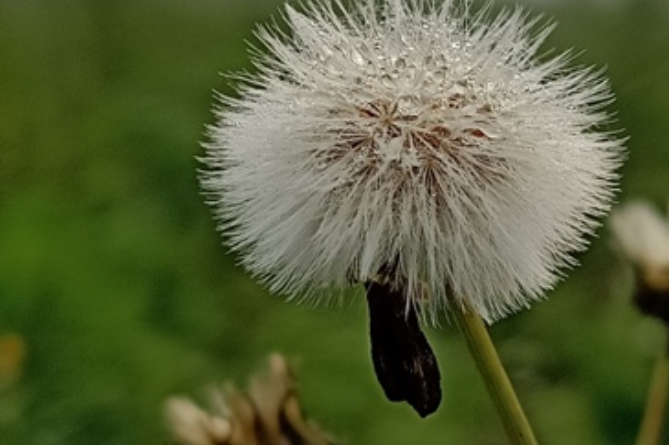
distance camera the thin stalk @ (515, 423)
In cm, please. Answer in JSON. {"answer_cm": 11.1}
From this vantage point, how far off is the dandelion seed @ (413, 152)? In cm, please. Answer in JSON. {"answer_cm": 12.0}
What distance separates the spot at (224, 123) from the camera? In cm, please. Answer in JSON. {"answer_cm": 12.1}
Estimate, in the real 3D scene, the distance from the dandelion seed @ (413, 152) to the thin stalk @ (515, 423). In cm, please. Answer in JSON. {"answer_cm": 2.0}
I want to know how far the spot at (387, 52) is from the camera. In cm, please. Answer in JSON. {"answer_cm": 12.4}
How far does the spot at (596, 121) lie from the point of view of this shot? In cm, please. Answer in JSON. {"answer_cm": 12.0}
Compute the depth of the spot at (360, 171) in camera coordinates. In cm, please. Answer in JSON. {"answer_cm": 11.9}
